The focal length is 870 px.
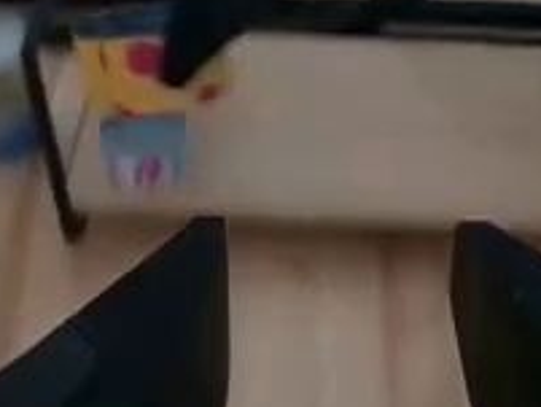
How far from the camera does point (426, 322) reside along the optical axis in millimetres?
608

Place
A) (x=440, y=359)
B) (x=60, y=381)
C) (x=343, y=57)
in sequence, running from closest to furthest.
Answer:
(x=60, y=381), (x=440, y=359), (x=343, y=57)

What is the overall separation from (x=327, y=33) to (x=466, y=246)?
26.70 inches

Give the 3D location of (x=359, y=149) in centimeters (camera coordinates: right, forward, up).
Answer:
(6.7, 65.4, 4.1)

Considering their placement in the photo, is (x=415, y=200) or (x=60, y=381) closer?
(x=60, y=381)

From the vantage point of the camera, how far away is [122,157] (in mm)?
607

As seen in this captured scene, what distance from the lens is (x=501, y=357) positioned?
0.091 m

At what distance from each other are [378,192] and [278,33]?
21.5cm

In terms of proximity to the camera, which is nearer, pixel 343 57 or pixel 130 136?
pixel 130 136

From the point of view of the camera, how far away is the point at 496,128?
672 millimetres

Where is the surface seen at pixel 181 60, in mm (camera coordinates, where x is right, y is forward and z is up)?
(-37, 358, 59)

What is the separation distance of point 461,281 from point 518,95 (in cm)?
62.5

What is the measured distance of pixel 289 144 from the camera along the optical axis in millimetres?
654

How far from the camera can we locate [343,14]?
763mm

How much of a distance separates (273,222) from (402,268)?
101mm

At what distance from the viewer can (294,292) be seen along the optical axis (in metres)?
0.621

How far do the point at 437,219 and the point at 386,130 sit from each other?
3.53 inches

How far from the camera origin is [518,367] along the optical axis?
86mm

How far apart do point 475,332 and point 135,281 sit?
0.038 meters

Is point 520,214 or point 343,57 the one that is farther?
point 343,57

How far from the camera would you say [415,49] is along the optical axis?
73.1 centimetres

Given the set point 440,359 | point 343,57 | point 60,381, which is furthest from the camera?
point 343,57

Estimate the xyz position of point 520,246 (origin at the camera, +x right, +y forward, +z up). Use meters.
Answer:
(0.028, 0.098, -0.005)
